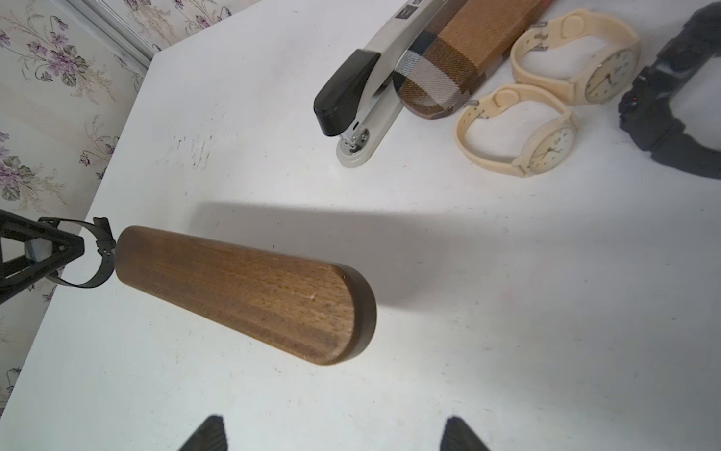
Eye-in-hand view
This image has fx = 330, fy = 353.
- Need to know if the point at (671, 226) is further from the camera than the point at (124, 235). Write 1 for yes and 0 for no.
- 0
- Need to know if the point at (264, 27) is further from the camera than the point at (191, 353). Write 1 for yes and 0 for no.
- 1
- Need to know if the point at (222, 2) is further from the camera than the point at (378, 89). Write 1 for yes and 0 for no.
- 1
